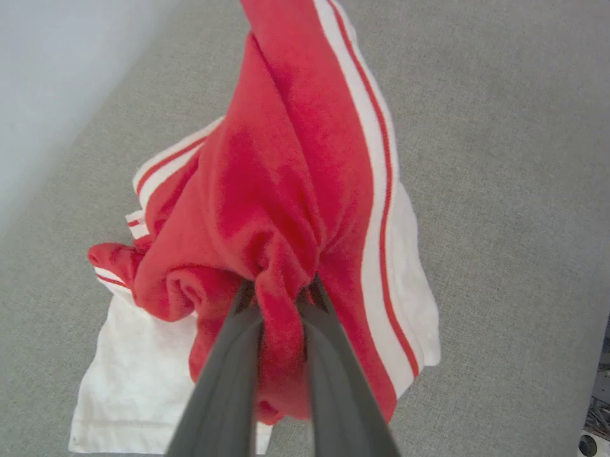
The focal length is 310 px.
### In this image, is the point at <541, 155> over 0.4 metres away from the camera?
no

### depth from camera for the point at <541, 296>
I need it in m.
0.254

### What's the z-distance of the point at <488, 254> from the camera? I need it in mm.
257

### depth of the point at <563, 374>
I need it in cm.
23.9

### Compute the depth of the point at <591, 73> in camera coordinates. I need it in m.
0.318

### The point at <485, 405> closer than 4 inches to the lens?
no

